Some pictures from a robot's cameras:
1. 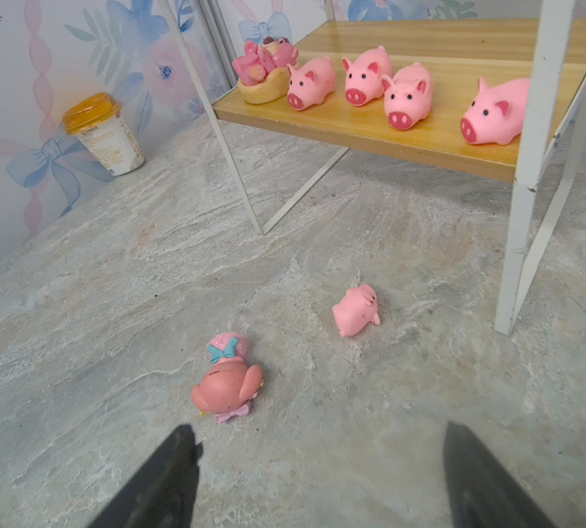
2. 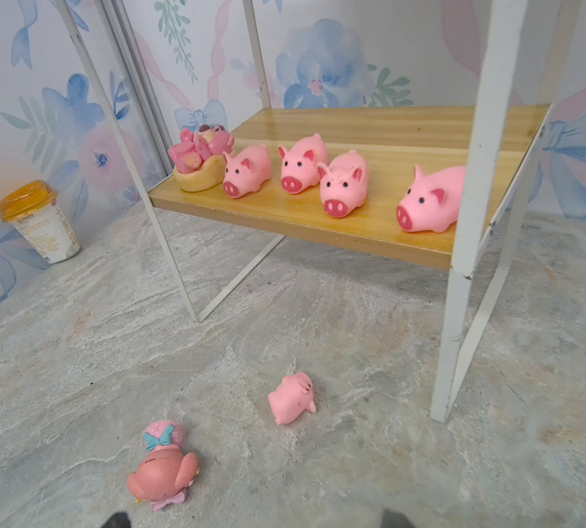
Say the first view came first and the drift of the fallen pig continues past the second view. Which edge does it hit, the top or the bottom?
the bottom

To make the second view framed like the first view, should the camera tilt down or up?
down

